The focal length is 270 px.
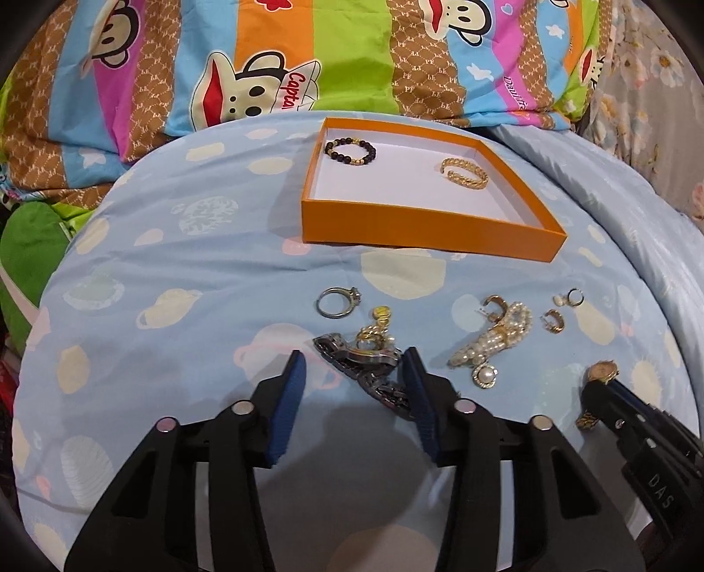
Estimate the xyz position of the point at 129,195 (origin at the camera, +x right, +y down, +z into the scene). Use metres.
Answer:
(-0.241, -0.098, 0.206)

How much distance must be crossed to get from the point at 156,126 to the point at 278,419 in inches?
18.51

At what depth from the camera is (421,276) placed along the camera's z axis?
16.4 cm

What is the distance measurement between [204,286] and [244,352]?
54mm

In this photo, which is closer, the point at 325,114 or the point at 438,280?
the point at 438,280

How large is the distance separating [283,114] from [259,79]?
3.20 inches

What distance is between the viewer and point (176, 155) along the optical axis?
0.271 m

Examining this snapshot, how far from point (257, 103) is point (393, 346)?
423 millimetres

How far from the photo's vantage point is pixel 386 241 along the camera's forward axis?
173 millimetres

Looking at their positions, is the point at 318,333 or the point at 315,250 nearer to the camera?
the point at 318,333

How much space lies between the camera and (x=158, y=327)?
124 mm

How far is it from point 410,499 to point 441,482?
0.016 m

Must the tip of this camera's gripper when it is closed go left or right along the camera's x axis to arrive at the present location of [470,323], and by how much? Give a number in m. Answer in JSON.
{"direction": "right", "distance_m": 0.069}

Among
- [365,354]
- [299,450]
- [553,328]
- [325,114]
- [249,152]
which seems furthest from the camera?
[325,114]

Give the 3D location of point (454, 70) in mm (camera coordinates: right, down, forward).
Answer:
(207, -432, 383)

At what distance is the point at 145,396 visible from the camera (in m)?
0.099

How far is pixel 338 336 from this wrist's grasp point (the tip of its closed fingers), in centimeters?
1.2

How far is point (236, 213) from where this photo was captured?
0.192 m

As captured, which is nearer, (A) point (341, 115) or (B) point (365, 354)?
(B) point (365, 354)

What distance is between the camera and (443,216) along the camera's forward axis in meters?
0.157

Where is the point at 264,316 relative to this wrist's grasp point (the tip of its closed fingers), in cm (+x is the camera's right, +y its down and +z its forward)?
(-4.6, -1.9, 0.8)

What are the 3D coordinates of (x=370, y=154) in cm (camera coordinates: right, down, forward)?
(2.1, -14.5, 27.3)

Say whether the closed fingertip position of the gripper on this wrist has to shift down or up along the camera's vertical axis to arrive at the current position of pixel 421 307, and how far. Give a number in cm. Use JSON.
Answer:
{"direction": "up", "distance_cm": 2.2}

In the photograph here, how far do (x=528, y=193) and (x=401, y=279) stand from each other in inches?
6.96

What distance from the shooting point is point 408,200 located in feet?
0.732

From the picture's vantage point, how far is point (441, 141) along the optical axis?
0.301m

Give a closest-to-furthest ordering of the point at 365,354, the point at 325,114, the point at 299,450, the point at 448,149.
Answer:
the point at 299,450
the point at 365,354
the point at 448,149
the point at 325,114
